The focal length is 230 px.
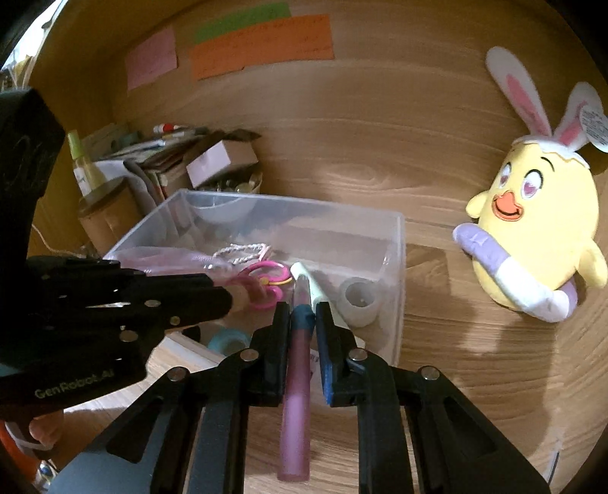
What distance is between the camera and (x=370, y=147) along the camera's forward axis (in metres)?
0.260

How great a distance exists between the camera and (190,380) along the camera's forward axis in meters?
0.066

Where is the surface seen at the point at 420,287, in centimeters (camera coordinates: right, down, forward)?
(12.4, 3.6, 21.8)

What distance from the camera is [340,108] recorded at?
239mm

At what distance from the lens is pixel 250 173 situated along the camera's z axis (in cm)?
30.2

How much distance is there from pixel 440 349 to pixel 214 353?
0.179 metres

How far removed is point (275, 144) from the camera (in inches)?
11.71

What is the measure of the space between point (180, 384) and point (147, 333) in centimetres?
2.7

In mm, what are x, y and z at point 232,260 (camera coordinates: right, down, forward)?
(-78, 9, 267)

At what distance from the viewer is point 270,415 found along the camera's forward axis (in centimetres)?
14.2

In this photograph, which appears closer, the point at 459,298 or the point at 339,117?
the point at 459,298

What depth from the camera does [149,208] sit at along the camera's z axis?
0.278 metres

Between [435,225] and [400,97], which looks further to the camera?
[435,225]

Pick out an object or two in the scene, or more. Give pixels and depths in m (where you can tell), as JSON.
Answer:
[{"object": "wooden tabletop", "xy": [456, 361], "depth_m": 0.153}, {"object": "dark blue band", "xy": [303, 317]}, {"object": "clear plastic storage bin", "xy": [395, 289]}, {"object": "pale mint marker", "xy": [310, 283]}]

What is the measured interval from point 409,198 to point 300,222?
0.531 feet

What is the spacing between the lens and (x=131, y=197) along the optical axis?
0.814 ft

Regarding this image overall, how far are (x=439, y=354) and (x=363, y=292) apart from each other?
9.0 cm

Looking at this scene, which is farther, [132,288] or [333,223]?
[333,223]
